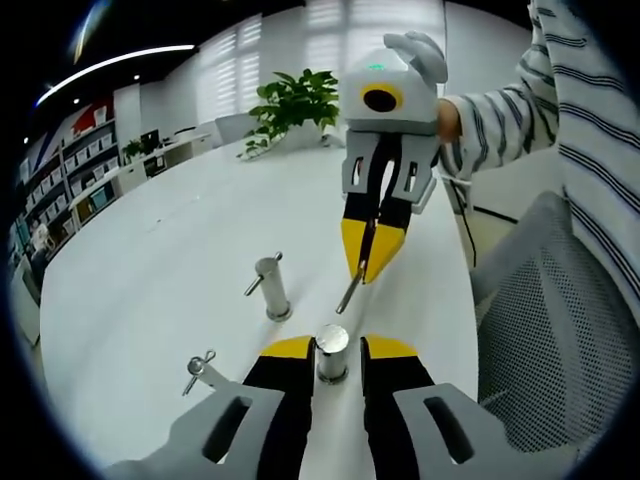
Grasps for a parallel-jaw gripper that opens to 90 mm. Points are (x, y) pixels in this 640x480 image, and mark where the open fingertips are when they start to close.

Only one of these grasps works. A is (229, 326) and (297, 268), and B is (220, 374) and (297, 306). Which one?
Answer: A

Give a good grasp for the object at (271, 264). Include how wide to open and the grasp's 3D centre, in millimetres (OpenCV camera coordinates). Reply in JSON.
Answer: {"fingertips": [[246, 282], [297, 304]], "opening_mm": 57, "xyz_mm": [-57, 42, 178]}

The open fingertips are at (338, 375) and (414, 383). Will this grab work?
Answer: No

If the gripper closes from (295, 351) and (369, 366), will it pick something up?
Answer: Yes

